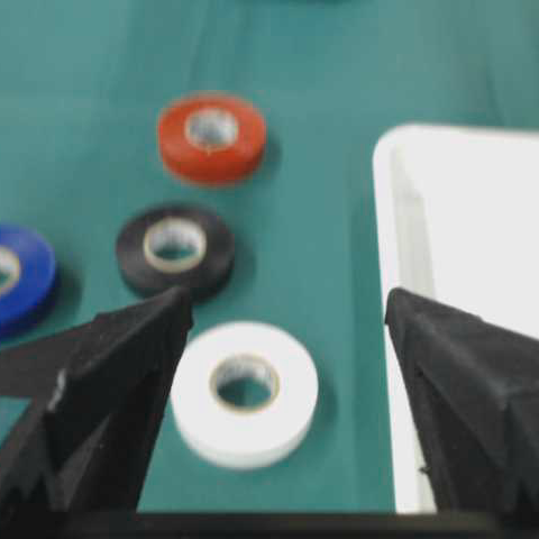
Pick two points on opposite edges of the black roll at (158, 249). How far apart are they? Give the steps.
Real size ~ 7.0 cm
Edge pixels: (116, 246), (234, 256)
Apparent size = sqrt((234 - 116)**2 + (256 - 246)**2) = 118 px
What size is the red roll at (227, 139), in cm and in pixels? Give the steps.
Real size ~ 7.2 cm
Edge pixels: (158, 139), (265, 139)
Apparent size = 265 - 158 = 107 px
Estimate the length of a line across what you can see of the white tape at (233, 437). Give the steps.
Real size ~ 7.9 cm
Edge pixels: (226, 467), (261, 324)
Apparent size = sqrt((261 - 226)**2 + (467 - 324)**2) = 147 px
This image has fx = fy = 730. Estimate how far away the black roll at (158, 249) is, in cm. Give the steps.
Distance from the camera = focal length * real size / apparent size = 730 * 7.0 / 118 = 43.3 cm
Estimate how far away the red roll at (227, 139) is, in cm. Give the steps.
Distance from the camera = focal length * real size / apparent size = 730 * 7.2 / 107 = 49.1 cm
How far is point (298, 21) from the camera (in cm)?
63.0
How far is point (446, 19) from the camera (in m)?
0.649
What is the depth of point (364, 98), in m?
0.565
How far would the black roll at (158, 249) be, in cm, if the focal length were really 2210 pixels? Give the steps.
Distance from the camera = focal length * real size / apparent size = 2210 * 7.0 / 118 = 131.1 cm
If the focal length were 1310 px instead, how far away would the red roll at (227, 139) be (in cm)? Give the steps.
Distance from the camera = focal length * real size / apparent size = 1310 * 7.2 / 107 = 88.1 cm
